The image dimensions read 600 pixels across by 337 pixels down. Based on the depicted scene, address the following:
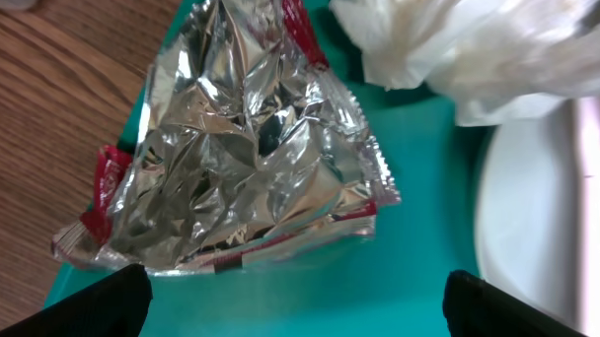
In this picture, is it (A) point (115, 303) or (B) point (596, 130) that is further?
(B) point (596, 130)

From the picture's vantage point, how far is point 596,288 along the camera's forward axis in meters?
0.131

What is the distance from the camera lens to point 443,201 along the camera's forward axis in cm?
14.2

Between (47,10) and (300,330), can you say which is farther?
(300,330)

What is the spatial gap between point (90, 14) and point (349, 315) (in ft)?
0.574

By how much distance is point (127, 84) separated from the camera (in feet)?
0.436

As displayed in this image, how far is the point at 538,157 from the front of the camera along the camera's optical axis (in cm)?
13.2

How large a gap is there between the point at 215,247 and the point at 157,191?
0.095ft

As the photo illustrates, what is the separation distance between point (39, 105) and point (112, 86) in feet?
0.110

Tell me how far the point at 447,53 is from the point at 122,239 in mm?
123

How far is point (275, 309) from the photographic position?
15.6 cm

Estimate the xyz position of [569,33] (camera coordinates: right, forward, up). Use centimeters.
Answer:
(6.4, 7.6, 3.2)

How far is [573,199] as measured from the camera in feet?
0.431

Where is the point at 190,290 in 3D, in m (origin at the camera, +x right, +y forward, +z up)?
(-0.053, 0.154, -0.059)

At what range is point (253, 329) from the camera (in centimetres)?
15.9

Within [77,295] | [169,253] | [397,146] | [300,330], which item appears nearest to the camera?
[77,295]

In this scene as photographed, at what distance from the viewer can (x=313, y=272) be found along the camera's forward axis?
0.151 m

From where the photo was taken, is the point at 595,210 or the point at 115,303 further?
the point at 595,210

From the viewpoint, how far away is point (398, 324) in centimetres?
15.8

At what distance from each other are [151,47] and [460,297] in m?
0.141

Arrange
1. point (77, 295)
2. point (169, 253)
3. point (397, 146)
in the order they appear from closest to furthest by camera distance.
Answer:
point (77, 295) → point (169, 253) → point (397, 146)

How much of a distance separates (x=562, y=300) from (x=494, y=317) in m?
0.104

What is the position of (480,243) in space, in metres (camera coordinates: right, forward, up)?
(0.080, 0.142, -0.034)
